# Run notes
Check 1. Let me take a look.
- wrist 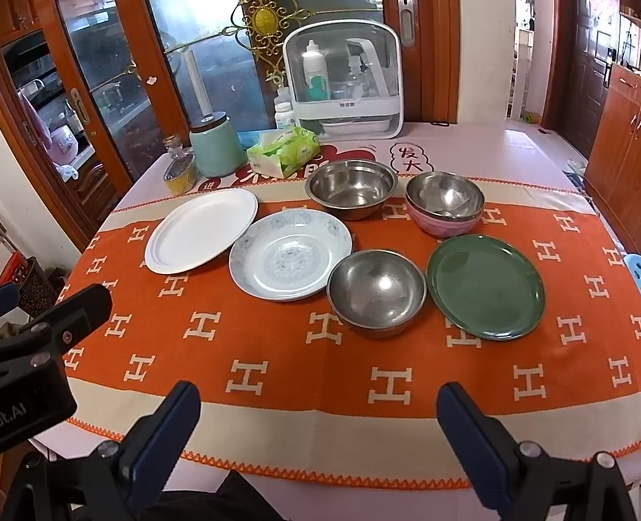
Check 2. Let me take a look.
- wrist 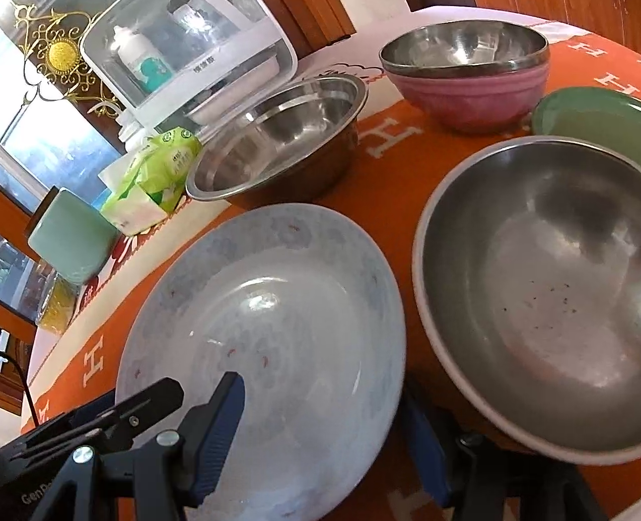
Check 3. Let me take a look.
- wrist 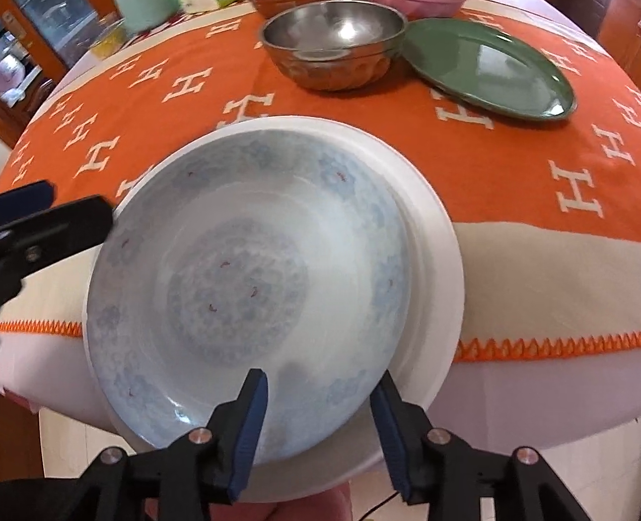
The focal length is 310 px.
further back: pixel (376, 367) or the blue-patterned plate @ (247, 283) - the blue-patterned plate @ (247, 283)
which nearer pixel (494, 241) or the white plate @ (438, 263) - the white plate @ (438, 263)
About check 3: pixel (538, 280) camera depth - 14.3 cm
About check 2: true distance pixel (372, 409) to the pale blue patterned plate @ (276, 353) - 6.1 cm
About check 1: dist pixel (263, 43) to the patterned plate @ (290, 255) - 61.0 cm
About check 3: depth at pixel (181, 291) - 16.1 cm
